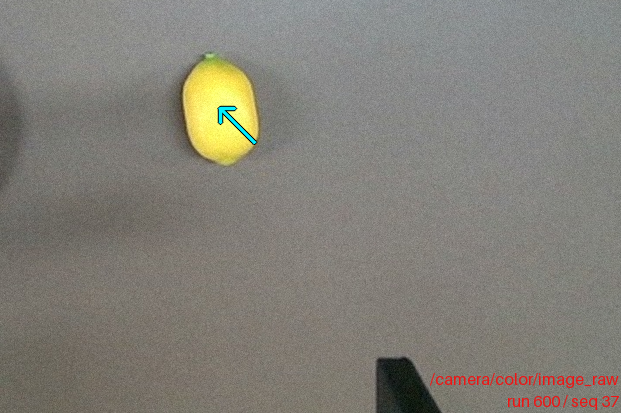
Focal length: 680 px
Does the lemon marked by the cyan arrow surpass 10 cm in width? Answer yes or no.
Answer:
no
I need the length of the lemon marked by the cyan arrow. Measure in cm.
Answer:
8.8 cm
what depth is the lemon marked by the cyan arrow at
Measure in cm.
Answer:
53.7 cm
